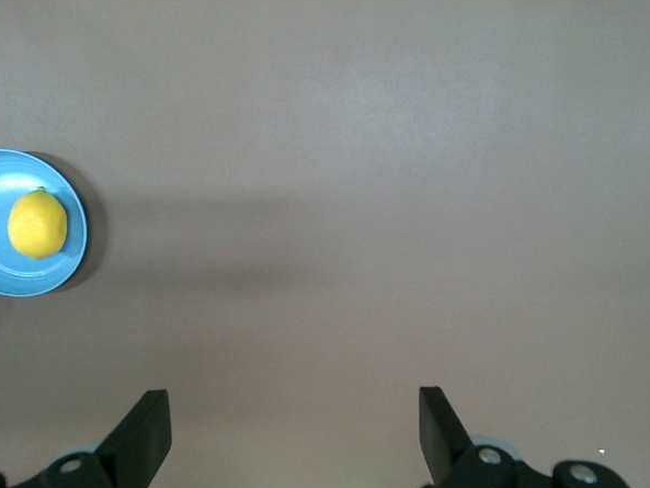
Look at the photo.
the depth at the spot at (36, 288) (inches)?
22.9
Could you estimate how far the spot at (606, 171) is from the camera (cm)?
57.5
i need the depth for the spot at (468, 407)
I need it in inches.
25.5
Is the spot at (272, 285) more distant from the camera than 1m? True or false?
False
